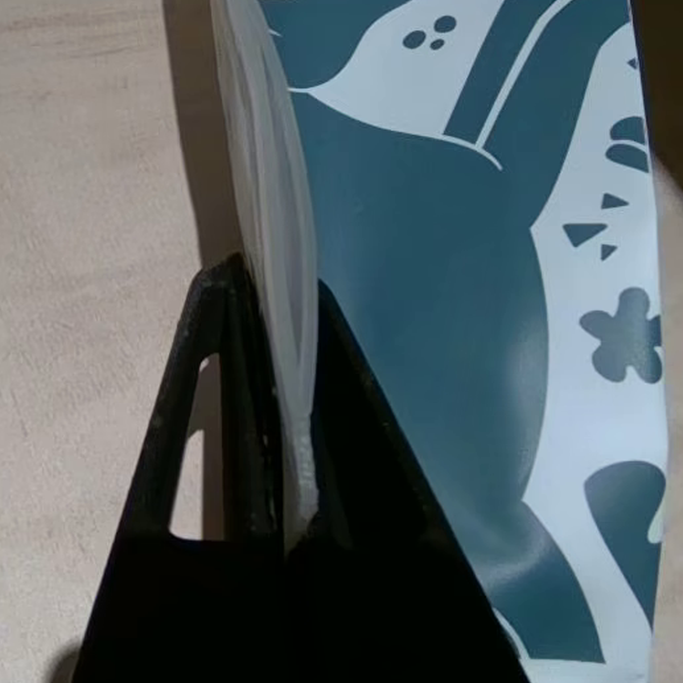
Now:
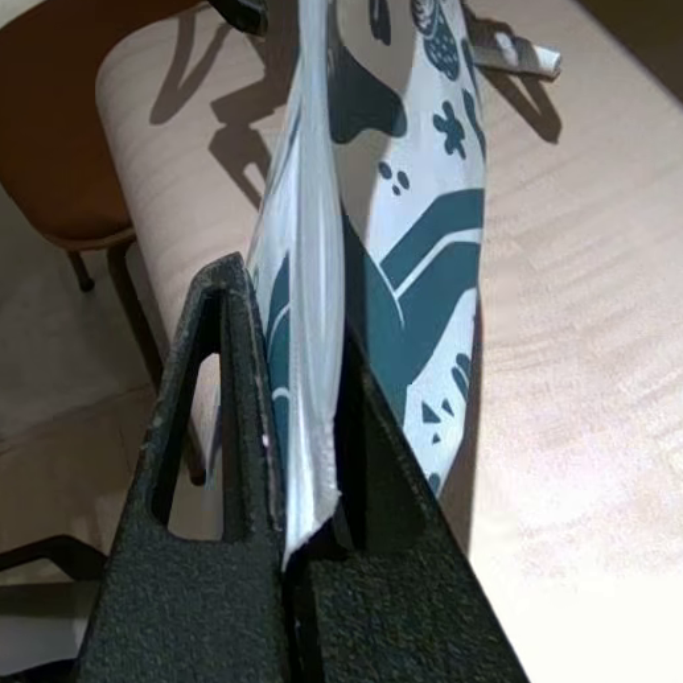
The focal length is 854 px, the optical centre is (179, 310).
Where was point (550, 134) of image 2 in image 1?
out of view
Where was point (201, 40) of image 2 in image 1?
out of view
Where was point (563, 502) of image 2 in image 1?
[119, 235]
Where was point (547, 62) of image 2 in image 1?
out of view
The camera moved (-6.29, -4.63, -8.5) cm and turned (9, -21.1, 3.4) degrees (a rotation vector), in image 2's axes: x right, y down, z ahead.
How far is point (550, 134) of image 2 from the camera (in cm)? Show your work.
Match in image 1: out of view, so can't triangulate
Depth: about 33.2 cm
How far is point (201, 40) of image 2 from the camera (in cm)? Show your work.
Match in image 1: out of view, so can't triangulate
Depth: about 43.1 cm
